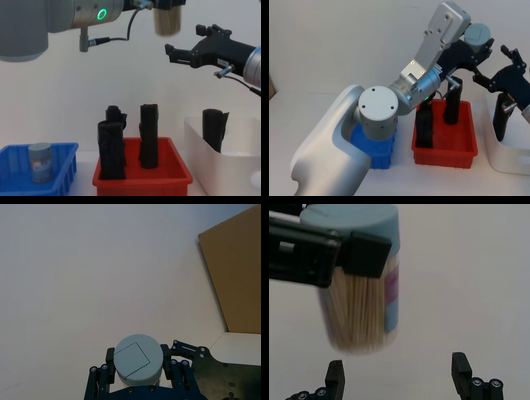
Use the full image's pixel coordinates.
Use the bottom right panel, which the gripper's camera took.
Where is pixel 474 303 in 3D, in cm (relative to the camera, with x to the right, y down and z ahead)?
(11.2, 0.2, 40.7)

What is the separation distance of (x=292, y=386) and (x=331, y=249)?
488 millimetres

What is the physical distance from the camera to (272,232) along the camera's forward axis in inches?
3.83

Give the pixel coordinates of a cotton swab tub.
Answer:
[360,292]

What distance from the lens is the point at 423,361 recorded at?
1.418 feet

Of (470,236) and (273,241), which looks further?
(470,236)

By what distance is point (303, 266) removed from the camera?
108 mm

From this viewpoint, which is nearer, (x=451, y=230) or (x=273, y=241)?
(x=273, y=241)

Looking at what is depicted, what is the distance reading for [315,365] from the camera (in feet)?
1.655

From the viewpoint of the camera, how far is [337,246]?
10.7 centimetres

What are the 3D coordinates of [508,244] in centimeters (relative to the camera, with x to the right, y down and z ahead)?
(16.1, -8.5, 39.0)

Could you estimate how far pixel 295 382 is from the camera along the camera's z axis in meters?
0.518

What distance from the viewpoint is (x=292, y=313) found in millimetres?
531

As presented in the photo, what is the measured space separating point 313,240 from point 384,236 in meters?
0.036

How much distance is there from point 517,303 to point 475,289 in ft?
0.201

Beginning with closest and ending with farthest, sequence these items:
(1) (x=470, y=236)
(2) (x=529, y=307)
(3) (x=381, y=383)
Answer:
(2) (x=529, y=307) → (1) (x=470, y=236) → (3) (x=381, y=383)

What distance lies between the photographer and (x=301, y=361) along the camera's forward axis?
1.695ft

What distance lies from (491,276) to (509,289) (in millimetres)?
31
